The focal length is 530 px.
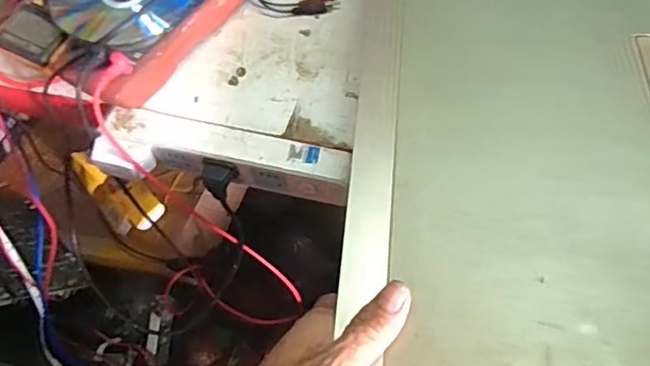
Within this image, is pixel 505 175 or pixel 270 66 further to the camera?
pixel 270 66

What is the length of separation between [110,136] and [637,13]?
0.446m

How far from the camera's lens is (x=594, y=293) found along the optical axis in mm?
302

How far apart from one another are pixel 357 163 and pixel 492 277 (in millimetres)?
121

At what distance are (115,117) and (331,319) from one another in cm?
27.6

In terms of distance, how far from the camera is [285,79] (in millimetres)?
486

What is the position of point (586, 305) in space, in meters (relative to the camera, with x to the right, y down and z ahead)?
(0.156, 0.073, 0.300)

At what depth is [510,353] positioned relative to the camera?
302 mm

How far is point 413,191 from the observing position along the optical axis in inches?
14.18

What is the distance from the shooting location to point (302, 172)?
0.442m

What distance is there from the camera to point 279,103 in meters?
0.474

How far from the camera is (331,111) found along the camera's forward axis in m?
0.463

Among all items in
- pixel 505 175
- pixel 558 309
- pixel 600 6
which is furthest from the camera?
pixel 600 6

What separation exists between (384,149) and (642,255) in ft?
0.603

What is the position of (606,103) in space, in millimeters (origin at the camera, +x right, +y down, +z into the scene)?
(209, -58, 357)

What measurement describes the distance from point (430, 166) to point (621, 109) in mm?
148

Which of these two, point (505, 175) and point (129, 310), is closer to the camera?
point (505, 175)

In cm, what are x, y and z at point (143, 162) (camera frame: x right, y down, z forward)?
(-14.8, -2.0, 47.8)

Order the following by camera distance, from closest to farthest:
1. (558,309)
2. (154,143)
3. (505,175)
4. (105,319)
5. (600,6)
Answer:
(558,309)
(505,175)
(600,6)
(154,143)
(105,319)

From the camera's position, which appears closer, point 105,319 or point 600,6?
point 600,6

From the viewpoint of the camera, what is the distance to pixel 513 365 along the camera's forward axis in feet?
0.981

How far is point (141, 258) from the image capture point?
738 millimetres

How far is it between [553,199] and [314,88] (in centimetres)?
23.6
